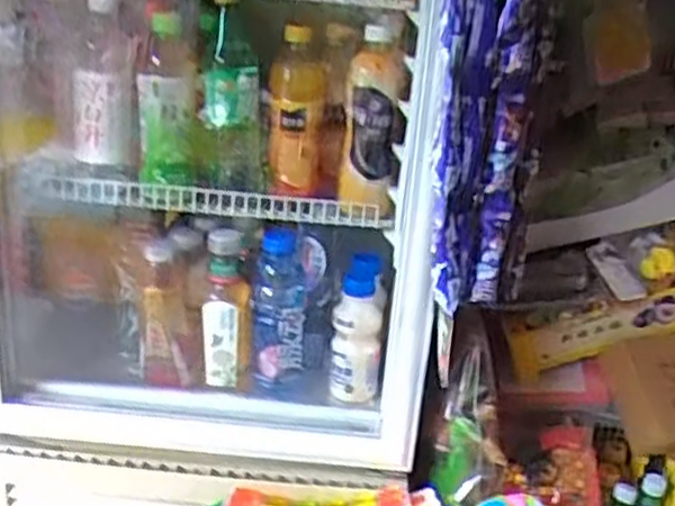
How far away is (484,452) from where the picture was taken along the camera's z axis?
3.033 ft

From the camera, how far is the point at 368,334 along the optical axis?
3.256ft

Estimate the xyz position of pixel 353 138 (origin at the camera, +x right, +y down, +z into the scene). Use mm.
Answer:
(18, -125, 913)

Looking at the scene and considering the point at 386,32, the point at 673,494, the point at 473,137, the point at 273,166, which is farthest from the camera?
the point at 673,494

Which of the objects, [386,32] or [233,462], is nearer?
[386,32]

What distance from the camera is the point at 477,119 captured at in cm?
76.5

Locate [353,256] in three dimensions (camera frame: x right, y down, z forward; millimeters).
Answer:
(20, 5, 995)

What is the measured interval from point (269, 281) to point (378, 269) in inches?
5.20

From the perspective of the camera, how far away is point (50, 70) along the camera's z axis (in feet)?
2.98

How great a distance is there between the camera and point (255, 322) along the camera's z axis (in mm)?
1014

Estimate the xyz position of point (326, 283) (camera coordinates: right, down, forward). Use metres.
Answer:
(-0.013, 0.038, 1.026)

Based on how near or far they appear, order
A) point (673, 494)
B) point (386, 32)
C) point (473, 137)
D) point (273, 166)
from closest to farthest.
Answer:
point (473, 137) → point (386, 32) → point (273, 166) → point (673, 494)

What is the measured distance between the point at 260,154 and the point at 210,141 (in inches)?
2.29

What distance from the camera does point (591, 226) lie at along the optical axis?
1051mm

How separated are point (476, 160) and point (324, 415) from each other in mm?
386

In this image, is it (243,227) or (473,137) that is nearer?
(473,137)

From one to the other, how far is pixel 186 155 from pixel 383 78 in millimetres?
233

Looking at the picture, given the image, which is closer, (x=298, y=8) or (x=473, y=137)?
(x=473, y=137)

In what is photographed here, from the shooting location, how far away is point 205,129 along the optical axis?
0.94 meters

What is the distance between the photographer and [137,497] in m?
0.97

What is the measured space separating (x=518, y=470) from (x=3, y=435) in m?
0.61

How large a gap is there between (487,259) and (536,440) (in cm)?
35.2

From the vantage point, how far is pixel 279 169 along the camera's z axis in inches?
38.15
